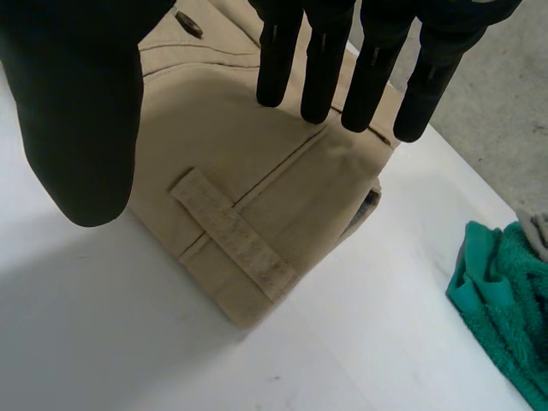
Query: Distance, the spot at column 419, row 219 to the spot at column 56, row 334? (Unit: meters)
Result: About 0.289 m apart.
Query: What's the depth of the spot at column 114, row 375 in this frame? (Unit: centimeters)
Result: I'd say 10.7 cm.
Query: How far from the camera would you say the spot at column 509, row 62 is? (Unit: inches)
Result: About 20.2 in.
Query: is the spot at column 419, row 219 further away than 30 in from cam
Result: no
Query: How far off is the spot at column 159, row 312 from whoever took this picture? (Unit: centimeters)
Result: Looks like 12.6 cm.
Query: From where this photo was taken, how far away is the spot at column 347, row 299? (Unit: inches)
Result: Roughly 7.4 in.
